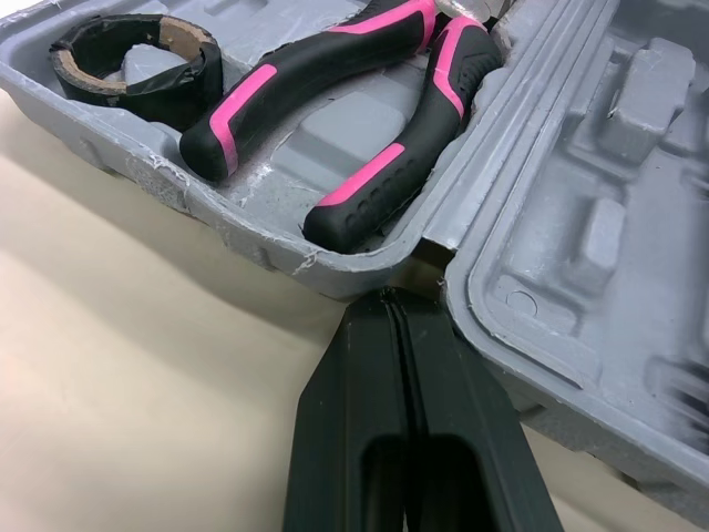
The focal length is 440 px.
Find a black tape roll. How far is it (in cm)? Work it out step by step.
Location: (175, 96)
Edge pixels: (60, 39), (221, 87)
Span in the image = sqrt((221 - 60)^2 + (87 - 39)^2) = 168 px
True span: about 4.3 cm
Distance from the camera = focal length * true span / span in the image = 440 * 4.3 / 168 = 11.3 cm
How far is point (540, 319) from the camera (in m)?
0.099
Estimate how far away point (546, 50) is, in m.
0.134
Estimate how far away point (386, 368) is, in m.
0.066
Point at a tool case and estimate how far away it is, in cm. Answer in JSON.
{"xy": [565, 205], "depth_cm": 11.8}
